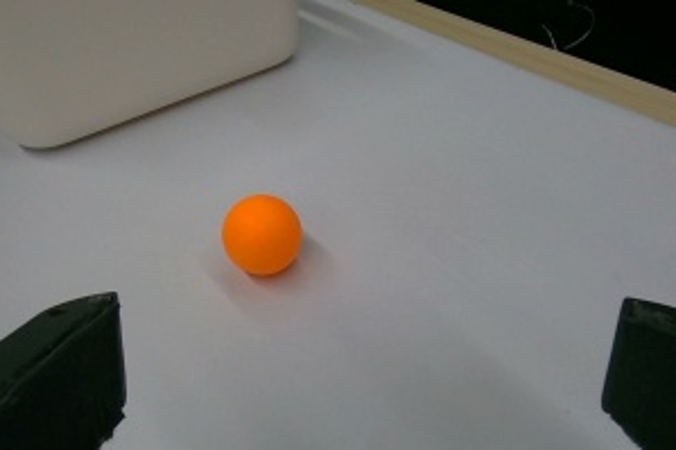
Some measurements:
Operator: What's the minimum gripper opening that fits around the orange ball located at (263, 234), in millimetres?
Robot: around 38 mm
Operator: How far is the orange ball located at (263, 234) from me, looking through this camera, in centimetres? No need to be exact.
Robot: around 23 cm
